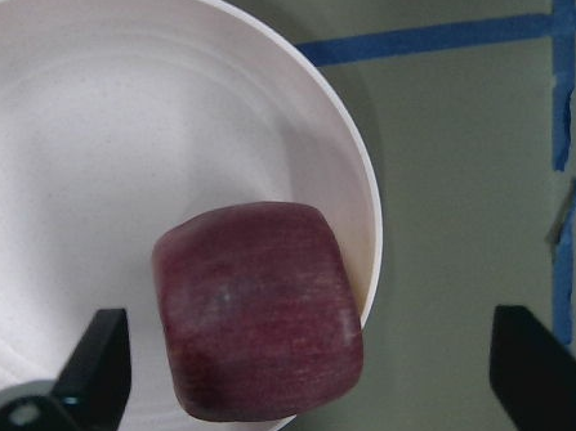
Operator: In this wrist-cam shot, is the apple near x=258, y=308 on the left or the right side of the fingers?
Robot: left
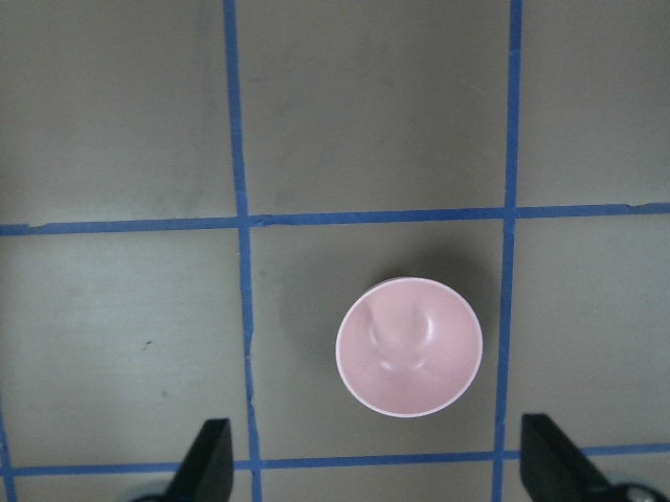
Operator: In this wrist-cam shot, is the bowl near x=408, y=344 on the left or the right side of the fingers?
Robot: right
